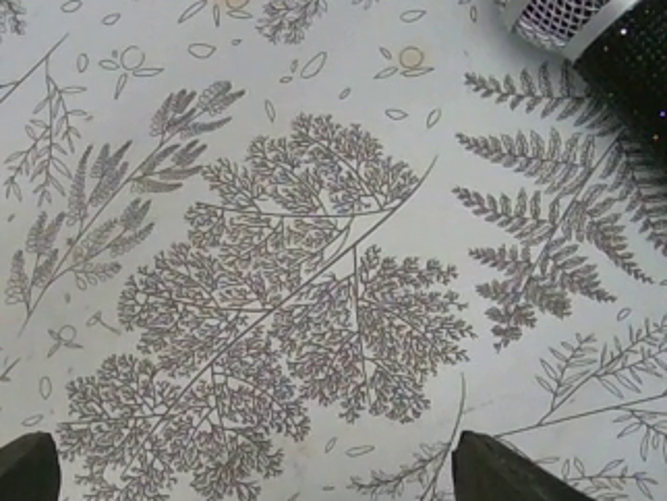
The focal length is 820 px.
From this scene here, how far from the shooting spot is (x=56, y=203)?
277 millimetres

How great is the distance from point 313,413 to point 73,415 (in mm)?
82

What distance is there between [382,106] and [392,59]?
0.64 inches

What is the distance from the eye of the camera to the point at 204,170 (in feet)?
0.91

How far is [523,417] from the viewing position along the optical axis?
0.26m

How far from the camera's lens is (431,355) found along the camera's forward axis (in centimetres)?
26.7

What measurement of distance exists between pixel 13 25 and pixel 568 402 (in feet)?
0.75

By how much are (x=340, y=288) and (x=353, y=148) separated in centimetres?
4.7

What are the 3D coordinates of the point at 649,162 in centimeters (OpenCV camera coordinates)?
(10.0, -2.7, 27.4)

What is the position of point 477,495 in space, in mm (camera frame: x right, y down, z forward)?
(24, 42, 136)

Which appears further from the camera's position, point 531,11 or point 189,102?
point 189,102

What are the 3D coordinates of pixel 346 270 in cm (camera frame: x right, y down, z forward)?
(0.4, 0.7, 27.2)

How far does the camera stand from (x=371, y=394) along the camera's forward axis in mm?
266

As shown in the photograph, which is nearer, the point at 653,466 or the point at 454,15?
the point at 653,466

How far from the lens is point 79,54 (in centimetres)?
28.4

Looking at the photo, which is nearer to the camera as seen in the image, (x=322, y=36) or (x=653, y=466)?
(x=653, y=466)

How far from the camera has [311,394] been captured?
0.27 meters

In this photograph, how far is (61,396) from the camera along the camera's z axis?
0.27 metres

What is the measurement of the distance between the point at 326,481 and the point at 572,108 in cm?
14.5

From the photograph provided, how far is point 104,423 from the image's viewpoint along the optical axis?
10.49 inches

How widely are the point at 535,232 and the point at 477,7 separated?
7.7cm
